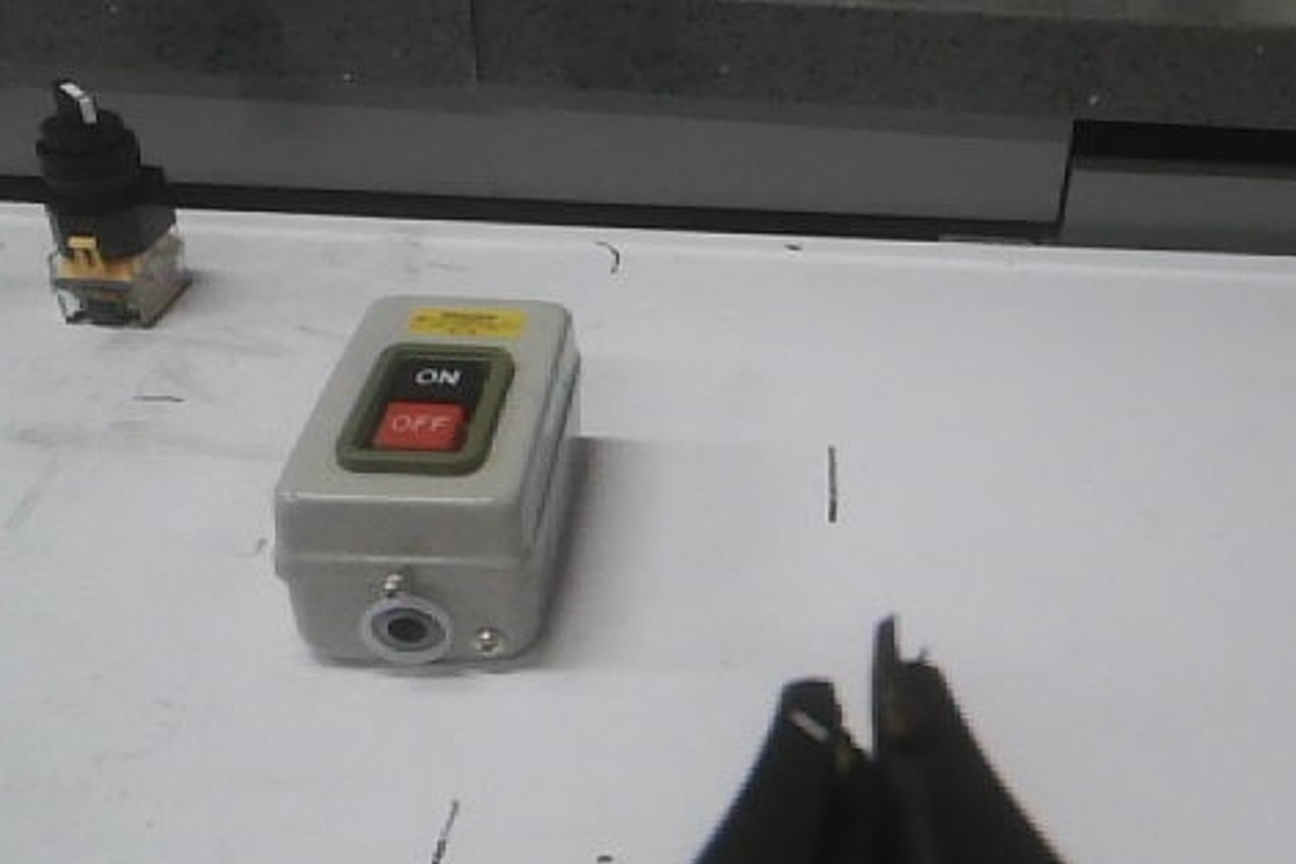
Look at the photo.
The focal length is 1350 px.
how long is the black selector switch actually, not in the image
No need to be exact. Roughly 68 millimeters.
camera to the grey switch box distance pls
No need to be exact. Around 307 millimeters.
Not the pixel distance, the real one: how far is the black selector switch located at [103, 216] from the grey switch box located at [433, 480]? No need to be exact. About 201 millimeters, straight-line.
